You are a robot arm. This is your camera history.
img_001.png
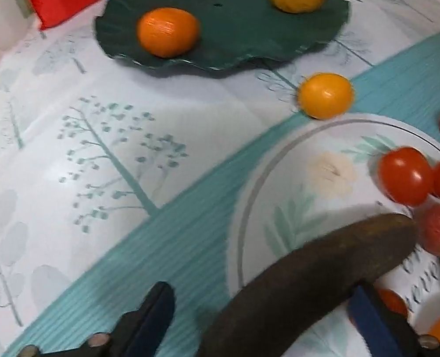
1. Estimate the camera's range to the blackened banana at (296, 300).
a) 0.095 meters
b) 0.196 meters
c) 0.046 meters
a) 0.095 meters
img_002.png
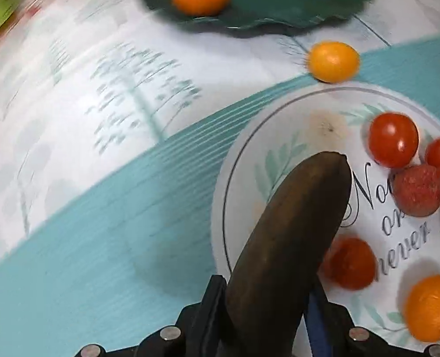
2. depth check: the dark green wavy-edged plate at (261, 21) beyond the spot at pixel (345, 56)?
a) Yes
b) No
a) Yes
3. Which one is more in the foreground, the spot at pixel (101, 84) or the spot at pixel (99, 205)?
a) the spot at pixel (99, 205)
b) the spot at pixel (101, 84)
a) the spot at pixel (99, 205)
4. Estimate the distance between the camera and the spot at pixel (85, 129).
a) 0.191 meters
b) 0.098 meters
a) 0.191 meters
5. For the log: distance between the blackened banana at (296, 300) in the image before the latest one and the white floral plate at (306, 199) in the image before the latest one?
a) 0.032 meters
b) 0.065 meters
b) 0.065 meters
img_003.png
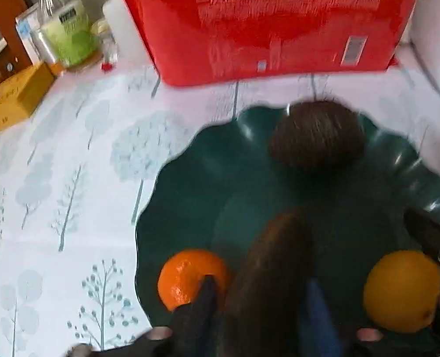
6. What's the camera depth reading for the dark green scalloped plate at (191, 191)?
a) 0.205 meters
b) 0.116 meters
a) 0.205 meters
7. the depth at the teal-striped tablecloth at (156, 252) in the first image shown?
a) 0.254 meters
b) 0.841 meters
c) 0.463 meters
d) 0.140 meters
d) 0.140 meters
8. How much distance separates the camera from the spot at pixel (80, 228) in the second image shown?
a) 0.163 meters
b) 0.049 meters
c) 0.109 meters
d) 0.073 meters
a) 0.163 meters
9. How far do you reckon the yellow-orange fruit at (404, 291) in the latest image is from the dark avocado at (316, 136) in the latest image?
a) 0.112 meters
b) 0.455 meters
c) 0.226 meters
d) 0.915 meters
a) 0.112 meters
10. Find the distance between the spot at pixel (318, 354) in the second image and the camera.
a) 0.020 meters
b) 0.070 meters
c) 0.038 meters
b) 0.070 meters
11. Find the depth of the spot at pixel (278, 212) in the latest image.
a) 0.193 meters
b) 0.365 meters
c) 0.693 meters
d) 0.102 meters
a) 0.193 meters
